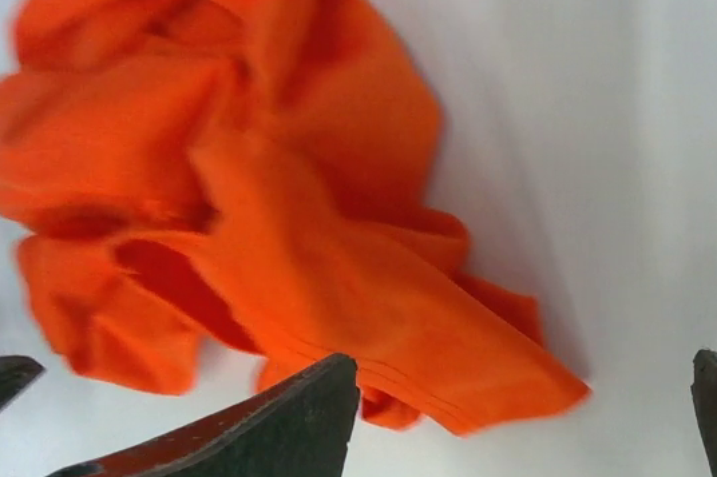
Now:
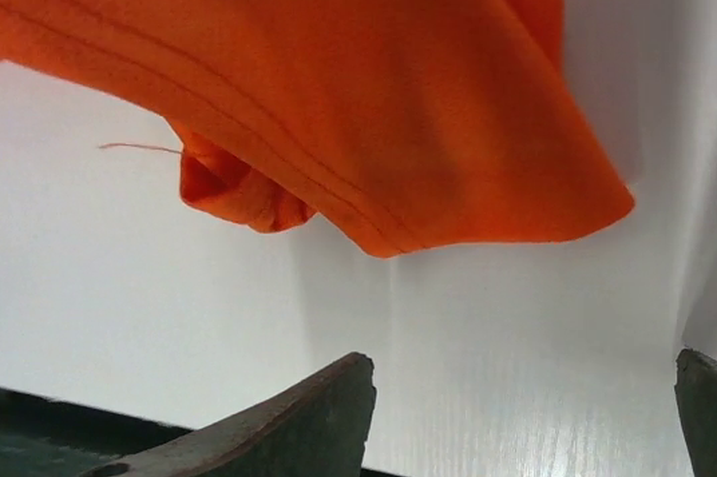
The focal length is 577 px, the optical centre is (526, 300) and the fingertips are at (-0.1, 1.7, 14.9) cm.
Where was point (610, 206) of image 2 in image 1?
[581, 394]
